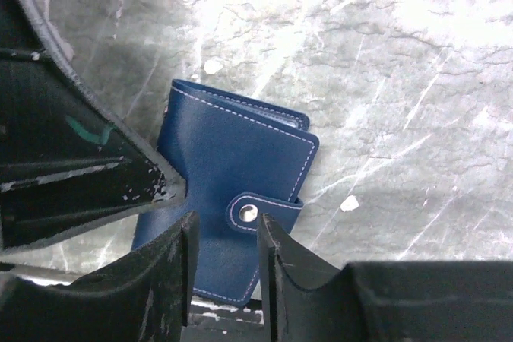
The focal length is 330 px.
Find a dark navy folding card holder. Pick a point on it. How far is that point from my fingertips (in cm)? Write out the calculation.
Where the fingertips would meet: at (228, 222), depth ≈ 14.9 cm
Dark navy folding card holder: at (238, 144), depth ≈ 16.1 cm
Ahead = object depth - fingertip depth = 16.1 - 14.9 = 1.2 cm
Right of the fingertips ≈ 0.4 cm
Down from the fingertips ≈ -3.6 cm
Straight-line distance = √(ahead² + right² + down²) = √(1.2² + 0.4² + (-3.6)²) = 3.8 cm
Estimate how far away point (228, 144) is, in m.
0.160
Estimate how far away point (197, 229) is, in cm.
14.3
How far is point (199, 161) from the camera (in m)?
0.163
